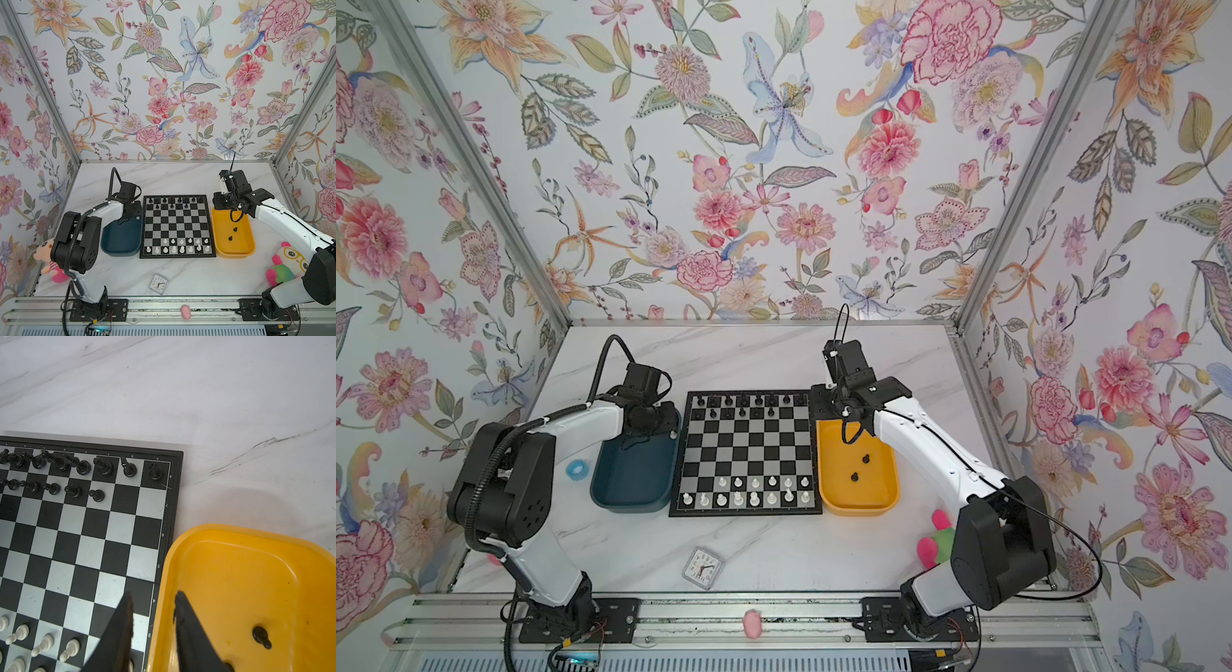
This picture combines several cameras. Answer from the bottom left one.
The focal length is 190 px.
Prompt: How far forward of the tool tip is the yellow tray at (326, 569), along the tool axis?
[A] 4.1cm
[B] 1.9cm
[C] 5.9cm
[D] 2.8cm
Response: [C] 5.9cm

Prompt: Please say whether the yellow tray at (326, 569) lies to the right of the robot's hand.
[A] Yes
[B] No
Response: [A] Yes

